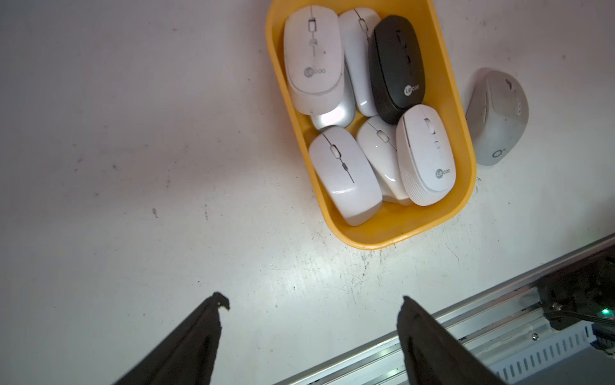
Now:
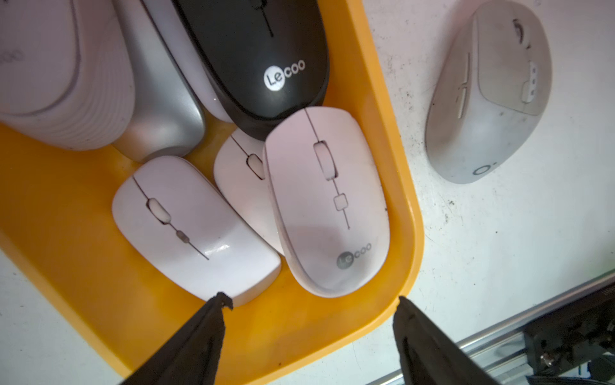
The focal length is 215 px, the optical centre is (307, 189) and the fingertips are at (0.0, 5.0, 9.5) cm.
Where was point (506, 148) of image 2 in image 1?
[509, 140]
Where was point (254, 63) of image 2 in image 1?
[401, 83]
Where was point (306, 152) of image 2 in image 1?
[421, 122]
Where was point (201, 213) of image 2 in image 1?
[354, 156]
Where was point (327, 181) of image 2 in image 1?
[431, 134]
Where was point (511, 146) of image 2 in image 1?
[512, 139]
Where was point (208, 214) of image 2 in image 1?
[357, 157]
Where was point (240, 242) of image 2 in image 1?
[369, 177]
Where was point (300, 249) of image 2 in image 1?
[419, 164]
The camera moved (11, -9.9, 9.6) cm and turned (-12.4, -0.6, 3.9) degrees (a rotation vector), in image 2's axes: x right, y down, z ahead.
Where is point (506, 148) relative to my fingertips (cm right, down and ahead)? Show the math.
Match in image 1: (509, 140)
Lens distortion: small
Corrected for the turn = (509, 140) rotated by (12.4, 0.6, -3.9) degrees = (525, 71)
Parallax in y = 71 − 148 = -77 px
Pixels from centre = 71 − 189 = -118 px
Depth = (focal length × move down − pixels from centre × move ahead) / parallax = (215 × (-9.9) − (-118) × 9.6) / (-77) = (-2128.5 − (-1132.8)) / (-77) = -995.7 / (-77) = 12.9 cm
Right of the camera ≈ 12.0 cm
Down from the camera ≈ -2.3 cm
Offset = (right, down, depth) − fingertips = (12.0, -2.3, 12.9) − (0.0, 5.0, 9.5) = (12.0, -7.3, 3.4) cm
Would the fingertips close on that exact spot? no
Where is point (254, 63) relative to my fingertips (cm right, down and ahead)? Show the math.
Match in image 1: (401, 83)
Lens distortion: small
Corrected for the turn = (401, 83) rotated by (12.4, 0.6, -3.9) degrees = (408, 9)
Parallax in x = 408 − 254 = 154 px
Pixels from centre = 408 − 307 = 101 px
Depth = (focal length × move right − pixels from centre × move ahead) / parallax = (215 × 11 − 101 × 9.6) / 154 = (2365 − 969.6) / 154 = 1395.4 / 154 = 9.1 cm
Right of the camera ≈ -2.2 cm
Down from the camera ≈ -5.0 cm
Offset = (right, down, depth) − fingertips = (-2.2, -5.0, 9.1) − (0.0, 5.0, 9.5) = (-2.2, -10.0, -0.4) cm
Would the fingertips close on that exact spot? no
